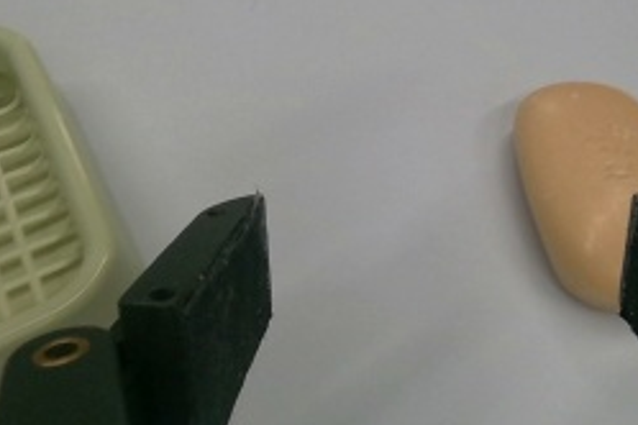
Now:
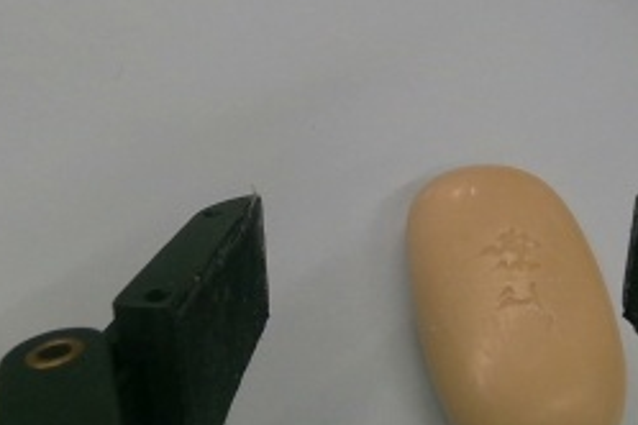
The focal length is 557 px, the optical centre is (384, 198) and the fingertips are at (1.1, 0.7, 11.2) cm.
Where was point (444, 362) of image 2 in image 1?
[557, 228]
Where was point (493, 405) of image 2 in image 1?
[600, 261]
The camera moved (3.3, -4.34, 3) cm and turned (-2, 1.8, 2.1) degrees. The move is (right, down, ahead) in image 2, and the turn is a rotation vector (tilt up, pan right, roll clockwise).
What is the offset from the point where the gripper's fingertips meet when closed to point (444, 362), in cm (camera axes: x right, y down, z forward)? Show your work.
Match in image 1: (557, 228)
Lens distortion: small
Corrected for the turn = (557, 228) rotated by (2, -1.8, -2.1) degrees = (538, 202)
Shift in y = 202 - 362 = -160 px
Pixels from centre = 202 - 198 = 4 px
Depth = (focal length · move down - pixels from centre · move ahead) / shift = (557 · (-4.34) - 4 · 3) / (-160) = (-2417.38 - 12) / (-160) = -2429.38 / (-160) = 15.2 cm
Right of the camera = (x - centre x) · depth / focal length = (444 - 384) · 15.2 / 557 = 1.6 cm
Down from the camera = (y - centre y) · depth / focal length = (362 - 198) · 15.2 / 557 = 4.5 cm
From the fingertips = (right, down, depth) - fingertips = (1.6, 4.5, 15.2) - (1.1, 0.7, 11.2) = (0.5, 3.8, 4.0) cm
Would the fingertips close on that exact spot? no
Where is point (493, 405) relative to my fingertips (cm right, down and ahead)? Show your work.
Match in image 1: (600, 261)
Lens distortion: small
Corrected for the turn = (600, 261) rotated by (2, -1.8, -2.1) degrees = (581, 233)
Shift in y = 233 - 405 = -172 px
Pixels from centre = 233 - 198 = 35 px
Depth = (focal length · move down - pixels from centre · move ahead) / shift = (557 · (-4.34) - 35 · 3) / (-172) = (-2417.38 - 105) / (-172) = -2522.38 / (-172) = 14.7 cm
Right of the camera = (x - centre x) · depth / focal length = (493 - 384) · 14.7 / 557 = 2.9 cm
Down from the camera = (y - centre y) · depth / focal length = (405 - 198) · 14.7 / 557 = 5.5 cm
From the fingertips = (right, down, depth) - fingertips = (2.9, 5.5, 14.7) - (1.1, 0.7, 11.2) = (1.8, 4.8, 3.5) cm
Would the fingertips close on that exact spot? no
